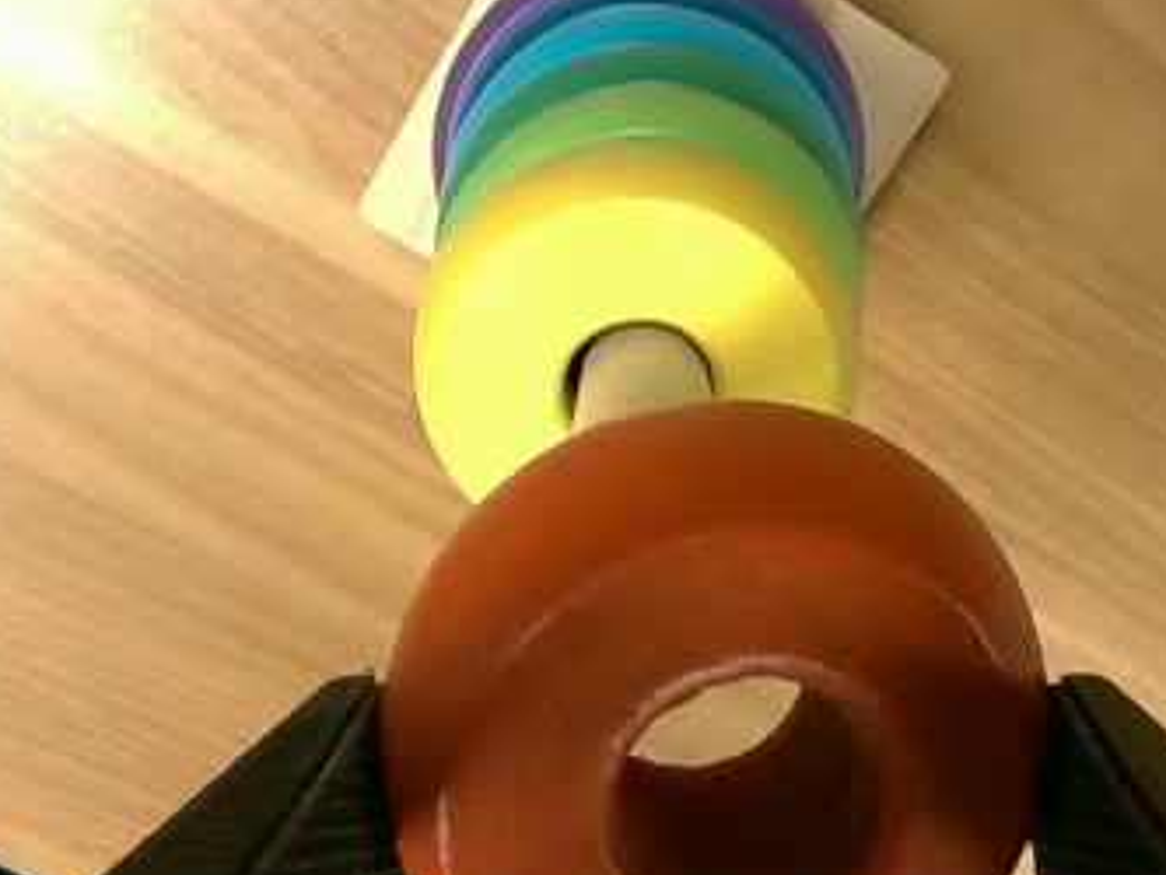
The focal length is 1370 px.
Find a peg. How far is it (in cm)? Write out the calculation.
Pixel: (639, 369)
Edge pixels: (572, 386), (704, 354)
Size in the image = √((704 − 572)² + (386 − 354)²) = 136 px
Actual size ≈ 1.4 cm
Distance from the camera = focal length × actual size ÷ size in the image = 1370 × 1.4 ÷ 136 = 14.1 cm
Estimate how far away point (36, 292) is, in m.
0.28
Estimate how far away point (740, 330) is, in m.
0.14
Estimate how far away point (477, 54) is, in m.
0.23
